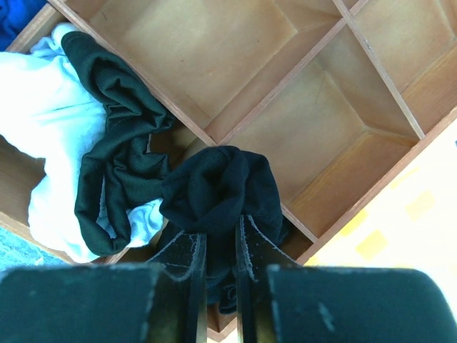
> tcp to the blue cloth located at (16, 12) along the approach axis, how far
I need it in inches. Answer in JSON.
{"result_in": 1.0}
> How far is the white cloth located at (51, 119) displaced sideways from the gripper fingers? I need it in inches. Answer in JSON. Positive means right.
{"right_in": -2.7}
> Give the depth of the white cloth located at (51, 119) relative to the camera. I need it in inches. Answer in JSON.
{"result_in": 4.3}
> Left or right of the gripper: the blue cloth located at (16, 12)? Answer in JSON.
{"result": "left"}
